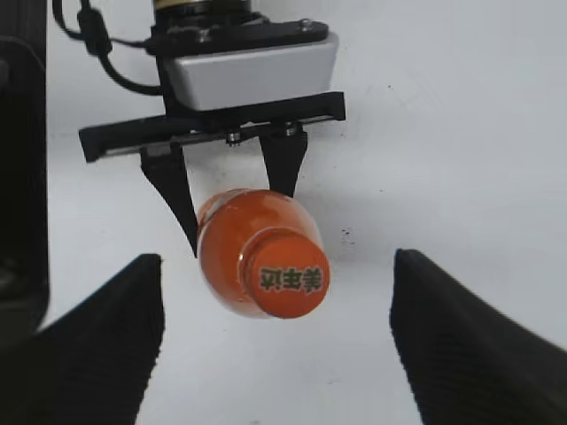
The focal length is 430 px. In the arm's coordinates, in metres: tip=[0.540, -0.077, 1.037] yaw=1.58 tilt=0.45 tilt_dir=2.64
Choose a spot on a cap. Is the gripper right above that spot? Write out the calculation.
Cap: at (285, 274)
Spot straight below the gripper: (257, 264)
Error right in the picture: about 0.009 m
Error up in the picture: about -0.003 m
Picture right, in the arm's axes = (cos(yaw), sin(yaw)) = (cos(1.58), sin(1.58)) = (-0.009, 1.000)
Picture up, in the arm's axes = (-sin(yaw), cos(yaw)) = (-1.000, -0.009)
Move = error right * picture right + error up * picture up = 0.009 * (-0.009, 1.000) + (-0.003) * (-1.000, -0.009) = (0.003, 0.009) m
Goal = tip + move = (0.540, -0.077) + (0.003, 0.009) = (0.543, -0.068) m
Distance to move = sqrt(0.003^2 + 0.009^2) = 0.009 m
Lined up (within 0.02 m)? 0.009 < 0.02, so yes
